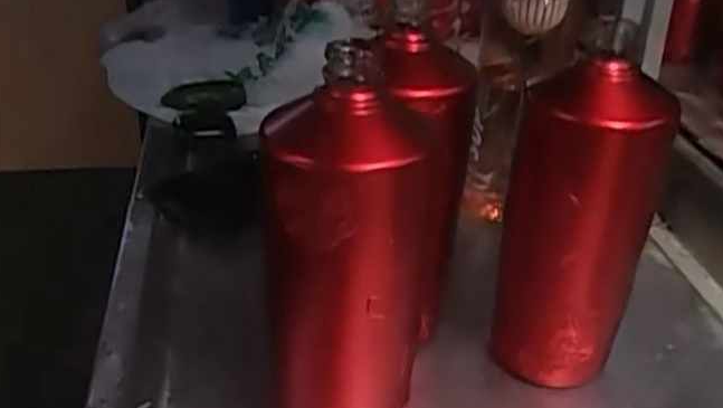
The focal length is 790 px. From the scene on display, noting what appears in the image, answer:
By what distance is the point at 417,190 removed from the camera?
1.245 feet

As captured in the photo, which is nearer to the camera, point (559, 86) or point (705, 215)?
point (559, 86)

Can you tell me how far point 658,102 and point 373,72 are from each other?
0.157m

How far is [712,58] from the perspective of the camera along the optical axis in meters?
0.999

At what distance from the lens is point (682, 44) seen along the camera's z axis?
1009 millimetres

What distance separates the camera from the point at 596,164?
415mm

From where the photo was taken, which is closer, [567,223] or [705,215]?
[567,223]

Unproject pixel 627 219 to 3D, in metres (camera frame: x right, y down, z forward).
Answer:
(0.152, 0.009, 0.445)

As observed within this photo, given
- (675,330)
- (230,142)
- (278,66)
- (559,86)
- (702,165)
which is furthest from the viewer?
(278,66)

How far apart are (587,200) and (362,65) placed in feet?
0.472

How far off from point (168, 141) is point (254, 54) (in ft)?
0.601

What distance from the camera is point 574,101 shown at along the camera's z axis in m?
0.458

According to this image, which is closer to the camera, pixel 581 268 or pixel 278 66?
pixel 581 268

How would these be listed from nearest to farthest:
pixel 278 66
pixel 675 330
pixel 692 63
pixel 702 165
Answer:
pixel 675 330
pixel 702 165
pixel 278 66
pixel 692 63

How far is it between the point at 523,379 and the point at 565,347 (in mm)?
39

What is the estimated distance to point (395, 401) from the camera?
0.422 meters

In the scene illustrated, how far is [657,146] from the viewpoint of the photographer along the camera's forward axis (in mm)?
425

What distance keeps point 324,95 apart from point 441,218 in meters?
0.103

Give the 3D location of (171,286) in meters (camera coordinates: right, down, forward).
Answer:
(-0.147, 0.064, 0.610)

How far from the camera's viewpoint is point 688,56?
3.375 ft

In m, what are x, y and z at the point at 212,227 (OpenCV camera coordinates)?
(-0.130, 0.021, 0.693)

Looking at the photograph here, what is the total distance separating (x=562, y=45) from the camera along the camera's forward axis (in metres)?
0.726

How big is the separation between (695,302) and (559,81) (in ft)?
0.786
